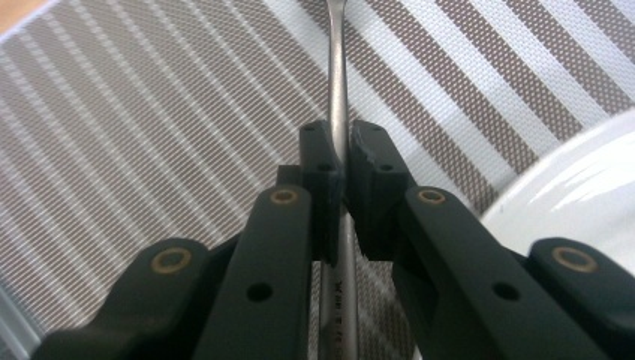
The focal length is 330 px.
What is the depth value of the striped placemat @ 152,113? 13.0 cm
distance from camera to the slim metal utensil @ 340,90? 11.5 cm
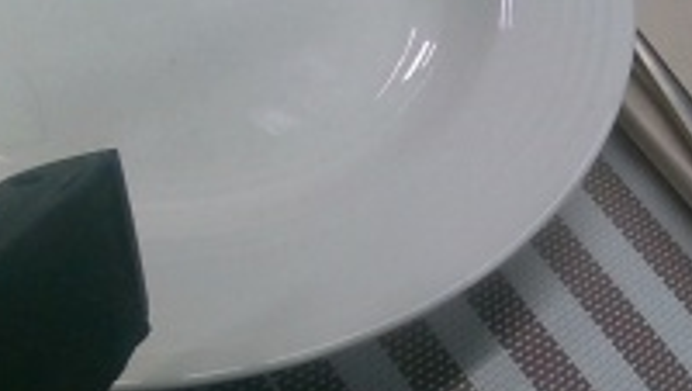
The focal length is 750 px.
What is the depth value of the spot at 185,74? 18.5 cm
distance from camera to the spot at 641,223? 18.4 cm
